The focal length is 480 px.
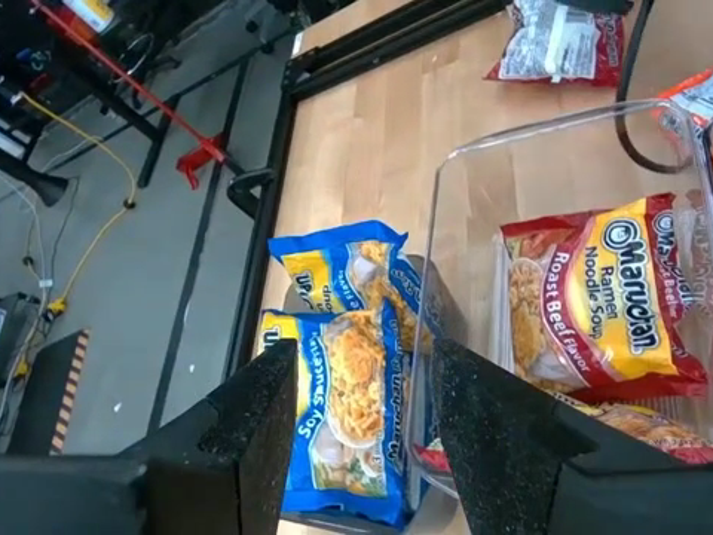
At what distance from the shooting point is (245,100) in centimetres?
254.8

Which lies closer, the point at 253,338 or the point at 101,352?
the point at 253,338

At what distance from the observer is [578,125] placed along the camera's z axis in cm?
44.6

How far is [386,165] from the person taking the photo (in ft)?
1.810

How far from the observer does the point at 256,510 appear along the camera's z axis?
67mm

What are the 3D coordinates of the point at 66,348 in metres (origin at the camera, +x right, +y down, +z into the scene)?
(-1.516, 0.422, 2.377)

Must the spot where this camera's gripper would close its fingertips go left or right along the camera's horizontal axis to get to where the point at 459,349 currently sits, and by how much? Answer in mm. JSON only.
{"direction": "right", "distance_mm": 20}

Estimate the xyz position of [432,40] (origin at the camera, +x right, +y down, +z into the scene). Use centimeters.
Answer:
(9.4, -28.2, 60.8)

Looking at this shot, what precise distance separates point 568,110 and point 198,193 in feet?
7.258

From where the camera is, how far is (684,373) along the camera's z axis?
27.1 cm

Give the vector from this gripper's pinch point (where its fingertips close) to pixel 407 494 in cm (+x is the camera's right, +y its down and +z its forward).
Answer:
(2.9, 11.5, 17.8)

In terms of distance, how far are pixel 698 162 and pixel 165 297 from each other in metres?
2.162

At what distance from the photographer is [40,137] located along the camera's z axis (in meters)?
4.274

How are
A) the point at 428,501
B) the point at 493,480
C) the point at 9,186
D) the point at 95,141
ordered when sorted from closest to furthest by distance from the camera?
1. the point at 493,480
2. the point at 428,501
3. the point at 95,141
4. the point at 9,186

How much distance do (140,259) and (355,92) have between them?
2.113 m

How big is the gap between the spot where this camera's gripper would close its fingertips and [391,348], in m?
0.225

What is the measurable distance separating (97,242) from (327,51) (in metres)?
2.571

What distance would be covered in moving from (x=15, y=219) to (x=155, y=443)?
177.87 inches

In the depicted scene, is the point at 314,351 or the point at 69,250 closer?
the point at 314,351

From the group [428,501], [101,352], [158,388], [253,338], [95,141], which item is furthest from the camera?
[95,141]

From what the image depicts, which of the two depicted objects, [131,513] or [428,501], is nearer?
[131,513]

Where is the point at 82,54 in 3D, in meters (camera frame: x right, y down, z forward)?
(-1.218, -0.948, 2.036)

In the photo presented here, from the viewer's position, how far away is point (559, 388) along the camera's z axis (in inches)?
12.75

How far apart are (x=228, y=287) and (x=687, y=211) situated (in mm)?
1790

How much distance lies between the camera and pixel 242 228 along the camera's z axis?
2.079 m

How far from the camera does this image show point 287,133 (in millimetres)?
671

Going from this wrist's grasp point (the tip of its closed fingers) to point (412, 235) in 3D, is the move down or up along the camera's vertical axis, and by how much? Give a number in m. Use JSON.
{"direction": "up", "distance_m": 0.052}
